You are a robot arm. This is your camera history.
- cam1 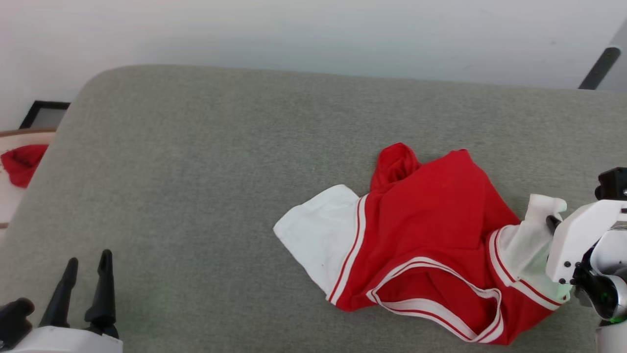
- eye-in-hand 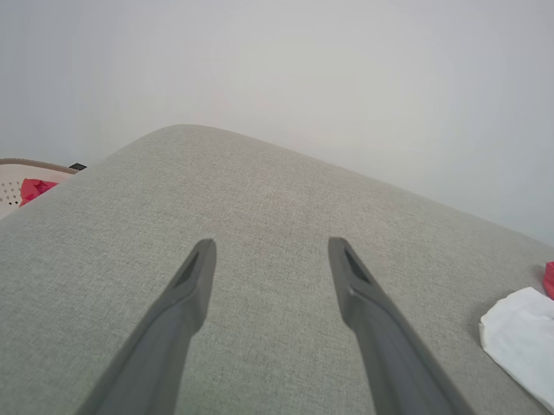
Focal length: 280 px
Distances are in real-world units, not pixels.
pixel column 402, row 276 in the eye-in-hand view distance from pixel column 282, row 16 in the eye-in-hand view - 509 mm
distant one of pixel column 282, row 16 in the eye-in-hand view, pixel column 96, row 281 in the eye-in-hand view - Pixel column 282, row 16 in the eye-in-hand view
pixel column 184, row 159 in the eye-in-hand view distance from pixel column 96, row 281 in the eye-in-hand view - 201 mm
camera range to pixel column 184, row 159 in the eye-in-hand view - 366 mm
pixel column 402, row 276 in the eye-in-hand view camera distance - 268 mm
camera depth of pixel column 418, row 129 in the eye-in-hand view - 588 mm
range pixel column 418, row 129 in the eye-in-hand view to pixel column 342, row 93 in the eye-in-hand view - 175 mm
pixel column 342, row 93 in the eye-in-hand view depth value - 582 mm
